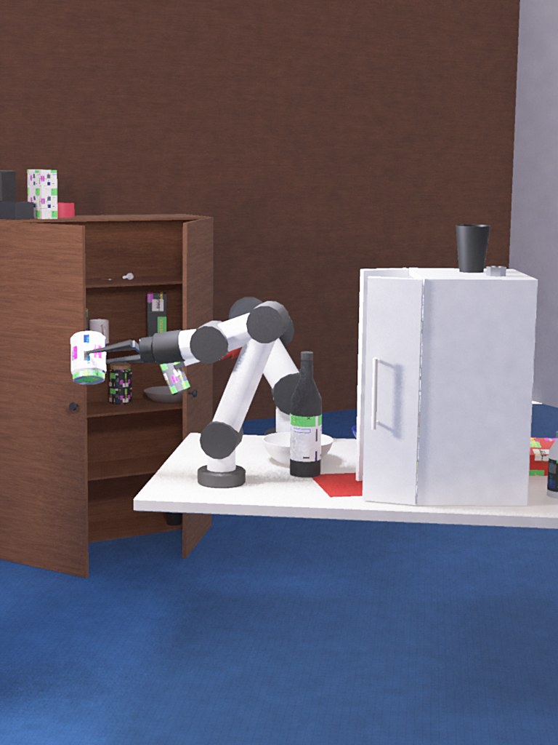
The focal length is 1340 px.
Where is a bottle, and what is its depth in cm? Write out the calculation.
Location: (306, 423)
Endpoints: (305, 351), (305, 477)
Apparent size = 477 - 351 = 126 px
True size ~ 30.5 cm
Distance from the camera = focal length * true size / apparent size = 1340 * 30.5 / 126 = 324.4 cm
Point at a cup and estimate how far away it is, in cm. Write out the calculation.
Location: (472, 247)
Endpoints: (472, 225), (472, 273)
Apparent size = 273 - 225 = 48 px
True size ~ 11.0 cm
Distance from the camera = focal length * true size / apparent size = 1340 * 11.0 / 48 = 307.1 cm
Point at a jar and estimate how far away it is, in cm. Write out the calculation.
Location: (90, 362)
Endpoints: (88, 332), (88, 384)
Apparent size = 384 - 332 = 52 px
True size ~ 12.5 cm
Distance from the camera = focal length * true size / apparent size = 1340 * 12.5 / 52 = 322.1 cm
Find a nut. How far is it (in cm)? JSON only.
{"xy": [496, 271], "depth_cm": 299.0}
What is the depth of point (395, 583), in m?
4.467
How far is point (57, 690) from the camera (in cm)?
354.9
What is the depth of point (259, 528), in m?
5.086
